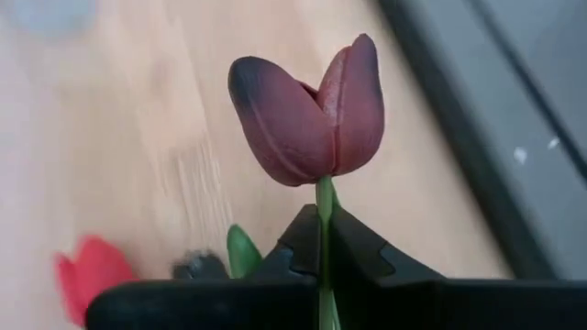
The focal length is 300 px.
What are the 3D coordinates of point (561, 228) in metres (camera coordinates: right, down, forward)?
(0.193, 0.045, 0.212)

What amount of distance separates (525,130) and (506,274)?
0.391 feet

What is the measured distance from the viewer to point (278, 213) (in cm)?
19.7

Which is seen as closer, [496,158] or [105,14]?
[496,158]

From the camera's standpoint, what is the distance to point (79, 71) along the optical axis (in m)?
0.22

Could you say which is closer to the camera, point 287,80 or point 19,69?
point 287,80

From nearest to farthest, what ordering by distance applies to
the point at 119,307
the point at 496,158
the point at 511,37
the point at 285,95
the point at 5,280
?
the point at 119,307
the point at 285,95
the point at 5,280
the point at 496,158
the point at 511,37

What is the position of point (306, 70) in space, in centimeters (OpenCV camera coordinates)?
(0.9, -7.8, 23.8)

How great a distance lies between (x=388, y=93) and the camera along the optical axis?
0.24m

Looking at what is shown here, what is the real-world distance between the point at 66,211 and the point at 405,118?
0.24 m

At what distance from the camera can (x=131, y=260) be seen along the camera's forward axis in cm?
17.9

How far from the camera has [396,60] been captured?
0.25m

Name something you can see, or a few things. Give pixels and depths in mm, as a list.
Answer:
- maroon tulip (307, 110): 92 mm

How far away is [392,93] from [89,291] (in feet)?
0.77

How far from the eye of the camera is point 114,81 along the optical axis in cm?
22.1

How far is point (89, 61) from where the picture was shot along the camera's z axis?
225 mm

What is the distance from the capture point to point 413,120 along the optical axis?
229 mm

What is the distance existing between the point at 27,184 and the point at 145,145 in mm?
75
